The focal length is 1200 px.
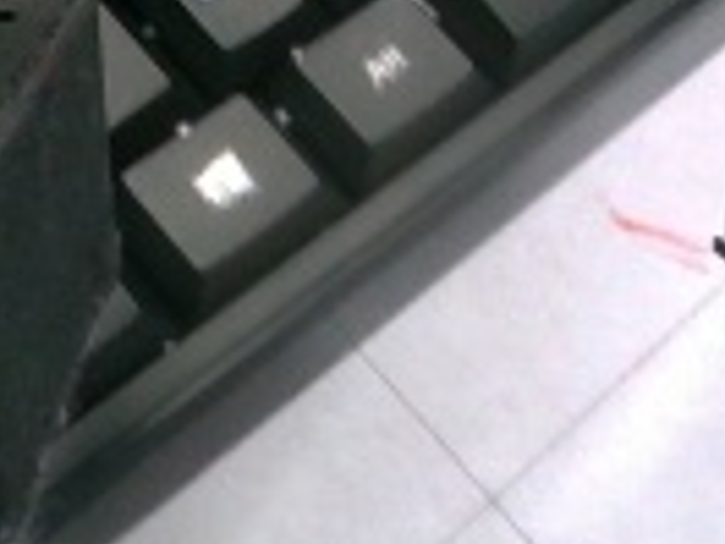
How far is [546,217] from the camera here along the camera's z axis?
151mm

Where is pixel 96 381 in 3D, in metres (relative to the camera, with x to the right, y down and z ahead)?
(-0.027, 0.011, 0.121)

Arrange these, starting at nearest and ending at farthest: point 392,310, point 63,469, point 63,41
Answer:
point 63,41 → point 63,469 → point 392,310

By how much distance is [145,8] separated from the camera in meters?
0.138

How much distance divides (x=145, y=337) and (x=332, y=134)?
0.031 meters

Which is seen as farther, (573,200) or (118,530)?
(573,200)

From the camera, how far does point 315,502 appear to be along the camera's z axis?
0.134 metres

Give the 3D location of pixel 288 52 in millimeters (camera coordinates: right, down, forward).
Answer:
(-9, -26, 139)

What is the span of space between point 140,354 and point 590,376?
54mm

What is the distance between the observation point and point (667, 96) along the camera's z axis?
0.161 meters

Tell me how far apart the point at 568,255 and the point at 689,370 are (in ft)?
0.066

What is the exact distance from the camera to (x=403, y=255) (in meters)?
0.147

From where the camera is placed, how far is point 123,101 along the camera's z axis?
129 mm

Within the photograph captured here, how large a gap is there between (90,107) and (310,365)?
0.160 ft

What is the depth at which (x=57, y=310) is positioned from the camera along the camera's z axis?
0.094 metres

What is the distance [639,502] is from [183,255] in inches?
2.33

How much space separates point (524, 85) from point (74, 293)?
0.219ft

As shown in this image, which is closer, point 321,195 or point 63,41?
point 63,41

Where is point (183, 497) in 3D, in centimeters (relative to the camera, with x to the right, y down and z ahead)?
(-2.0, 2.4, 13.2)

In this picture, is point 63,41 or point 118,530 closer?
point 63,41

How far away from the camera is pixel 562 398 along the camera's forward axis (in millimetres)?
142

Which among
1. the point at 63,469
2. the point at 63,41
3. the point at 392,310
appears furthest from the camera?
the point at 392,310

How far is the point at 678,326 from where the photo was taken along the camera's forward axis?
5.82 inches
